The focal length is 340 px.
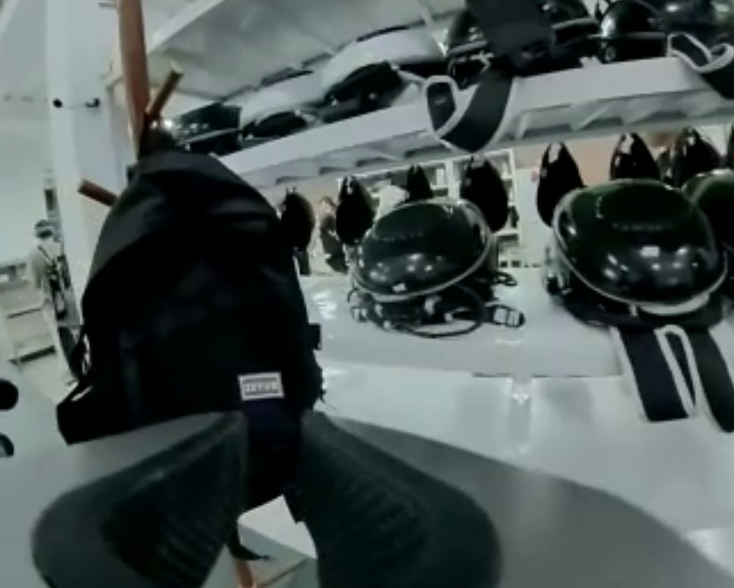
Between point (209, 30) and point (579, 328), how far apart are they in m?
1.115

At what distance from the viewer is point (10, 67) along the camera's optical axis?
123.0 centimetres

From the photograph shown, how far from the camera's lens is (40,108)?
7.025 ft

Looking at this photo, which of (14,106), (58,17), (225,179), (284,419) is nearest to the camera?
(225,179)

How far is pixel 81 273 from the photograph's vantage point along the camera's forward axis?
933 millimetres

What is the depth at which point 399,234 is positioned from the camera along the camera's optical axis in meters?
0.777

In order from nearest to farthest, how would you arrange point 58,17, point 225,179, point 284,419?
point 225,179 < point 284,419 < point 58,17

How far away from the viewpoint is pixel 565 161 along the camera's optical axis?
3.243ft

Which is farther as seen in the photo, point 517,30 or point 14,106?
point 14,106

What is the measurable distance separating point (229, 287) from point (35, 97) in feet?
12.491

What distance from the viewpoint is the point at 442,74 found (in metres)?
0.620

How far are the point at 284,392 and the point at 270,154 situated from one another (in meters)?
0.497

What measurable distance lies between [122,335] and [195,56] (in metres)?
0.993

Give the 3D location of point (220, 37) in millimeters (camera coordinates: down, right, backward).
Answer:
(-734, -390, -761)

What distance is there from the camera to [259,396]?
0.374 meters

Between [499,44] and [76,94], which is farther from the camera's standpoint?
[76,94]

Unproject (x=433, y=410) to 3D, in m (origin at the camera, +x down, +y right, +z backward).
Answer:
(0.383, 0.224, -1.156)

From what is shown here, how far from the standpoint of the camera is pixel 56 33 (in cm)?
68.5

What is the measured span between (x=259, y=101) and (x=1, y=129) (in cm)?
404.0

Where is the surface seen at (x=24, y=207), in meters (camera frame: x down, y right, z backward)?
(-0.932, -4.050, -2.762)

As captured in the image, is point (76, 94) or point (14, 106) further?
point (14, 106)

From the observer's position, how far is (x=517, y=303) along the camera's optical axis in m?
0.755

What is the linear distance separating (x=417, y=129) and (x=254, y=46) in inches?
29.57
